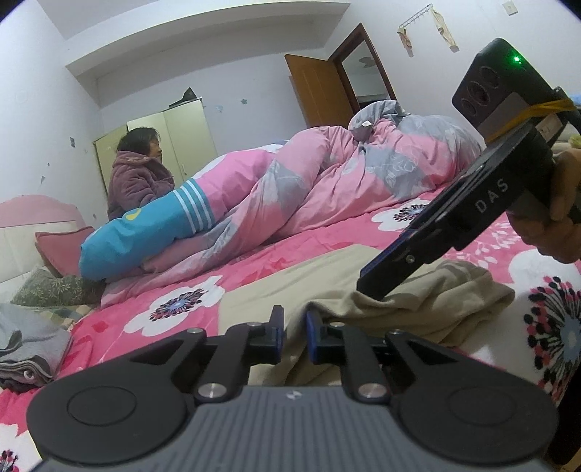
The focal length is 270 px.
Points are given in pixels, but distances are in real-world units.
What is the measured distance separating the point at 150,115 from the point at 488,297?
2639 mm

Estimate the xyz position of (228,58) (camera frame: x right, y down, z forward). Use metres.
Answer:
(-0.737, -2.158, 2.466)

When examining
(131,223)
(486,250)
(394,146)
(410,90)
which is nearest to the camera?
(486,250)

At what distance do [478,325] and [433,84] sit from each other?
2.260 meters

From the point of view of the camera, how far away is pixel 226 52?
2441 millimetres

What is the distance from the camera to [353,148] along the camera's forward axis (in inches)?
40.76

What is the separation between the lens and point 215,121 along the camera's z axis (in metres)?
2.595

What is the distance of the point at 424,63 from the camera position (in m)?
1.625

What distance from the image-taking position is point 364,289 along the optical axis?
0.156 m

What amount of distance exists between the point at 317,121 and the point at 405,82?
1.030m

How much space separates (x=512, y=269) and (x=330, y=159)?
86.6cm

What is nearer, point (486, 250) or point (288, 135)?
point (486, 250)

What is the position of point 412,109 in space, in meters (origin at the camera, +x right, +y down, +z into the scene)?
(1.087, -1.254, 2.043)

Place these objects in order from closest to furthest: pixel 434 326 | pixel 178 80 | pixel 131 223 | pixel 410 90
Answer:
1. pixel 434 326
2. pixel 131 223
3. pixel 410 90
4. pixel 178 80

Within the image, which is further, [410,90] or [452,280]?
[410,90]

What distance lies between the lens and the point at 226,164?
0.854 m

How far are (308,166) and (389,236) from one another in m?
0.471

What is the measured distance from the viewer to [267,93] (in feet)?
8.774

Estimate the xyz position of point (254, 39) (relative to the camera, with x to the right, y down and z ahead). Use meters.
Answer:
(-0.461, -2.482, 2.481)

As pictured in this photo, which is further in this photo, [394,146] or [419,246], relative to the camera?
[394,146]

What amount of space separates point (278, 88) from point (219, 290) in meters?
2.873

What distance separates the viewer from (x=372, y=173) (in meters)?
0.822

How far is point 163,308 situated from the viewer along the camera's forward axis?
527mm
